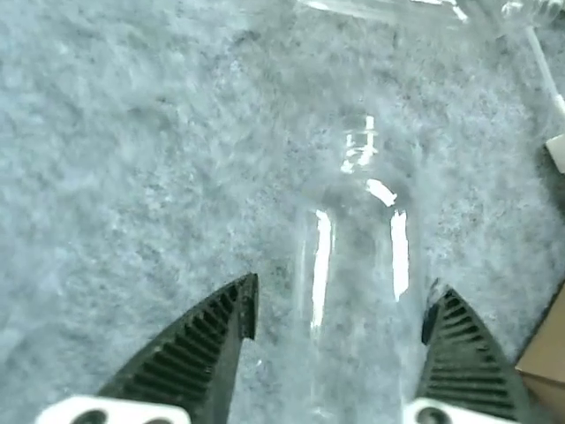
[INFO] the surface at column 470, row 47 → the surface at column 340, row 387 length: 0.162 m
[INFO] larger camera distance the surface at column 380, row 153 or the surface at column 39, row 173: the surface at column 380, row 153
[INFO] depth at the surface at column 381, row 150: 0.165 m
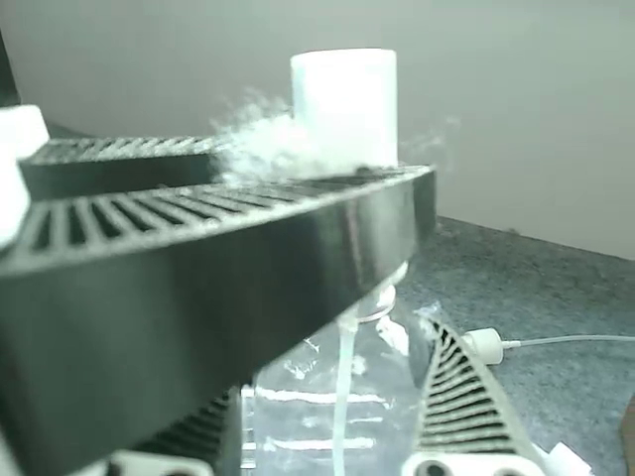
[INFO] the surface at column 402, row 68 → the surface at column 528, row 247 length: 0.211 m
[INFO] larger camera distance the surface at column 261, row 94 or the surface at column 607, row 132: the surface at column 261, row 94
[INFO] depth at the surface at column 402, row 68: 0.430 m
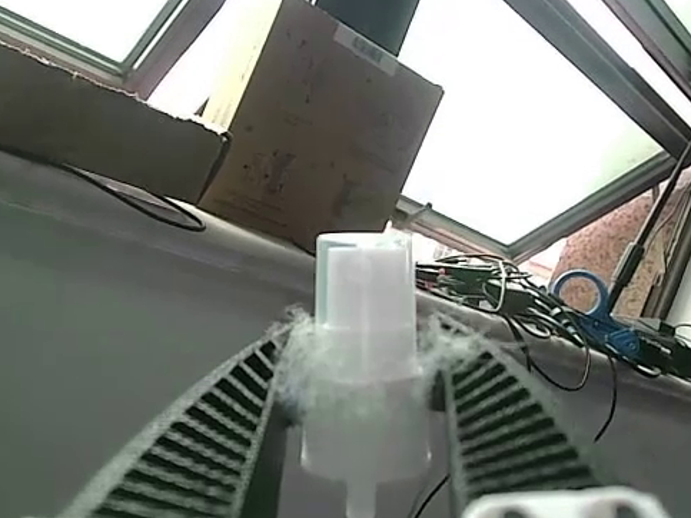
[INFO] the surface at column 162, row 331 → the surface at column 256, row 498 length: 0.409 m
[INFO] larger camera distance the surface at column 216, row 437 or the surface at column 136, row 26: the surface at column 136, row 26
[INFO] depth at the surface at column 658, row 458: 1.122 m
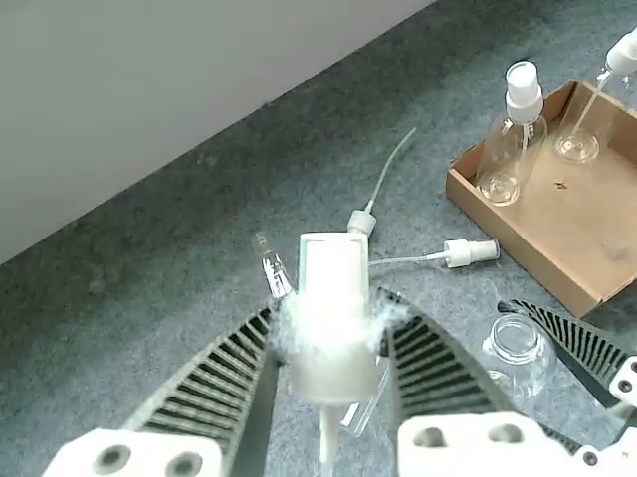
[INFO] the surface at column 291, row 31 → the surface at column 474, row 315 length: 0.330 m
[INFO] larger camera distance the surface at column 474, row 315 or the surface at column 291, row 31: the surface at column 291, row 31
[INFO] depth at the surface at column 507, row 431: 0.079 m
